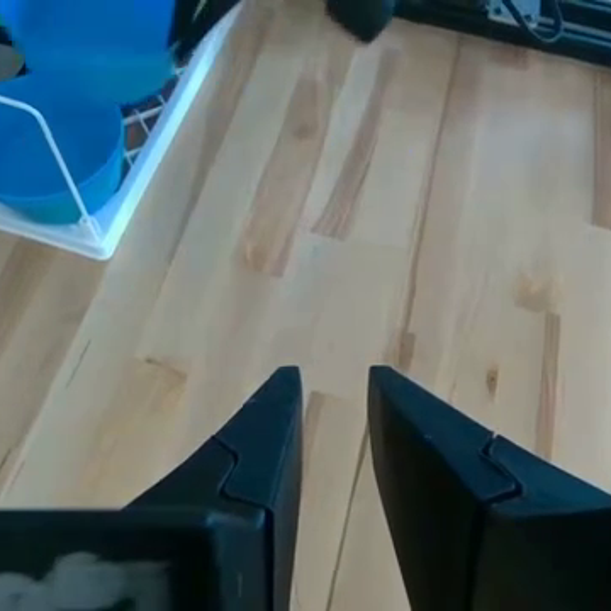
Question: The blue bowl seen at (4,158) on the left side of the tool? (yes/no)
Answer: Yes

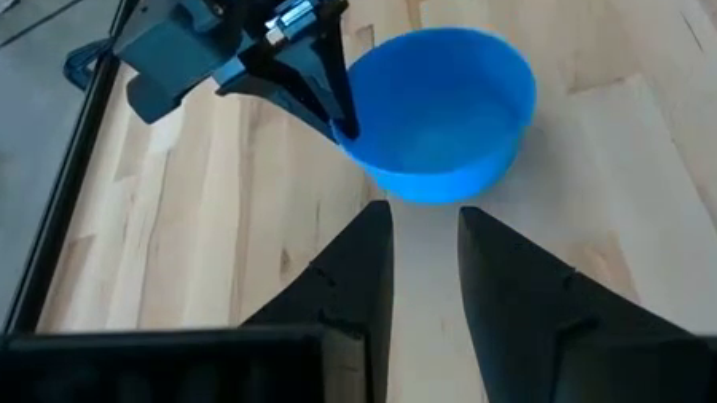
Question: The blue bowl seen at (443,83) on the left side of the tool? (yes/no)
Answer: No

